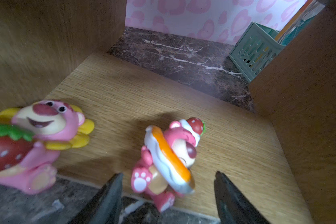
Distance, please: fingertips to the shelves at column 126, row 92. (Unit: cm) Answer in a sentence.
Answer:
The fingertips are 10.9 cm from the shelves at column 126, row 92.
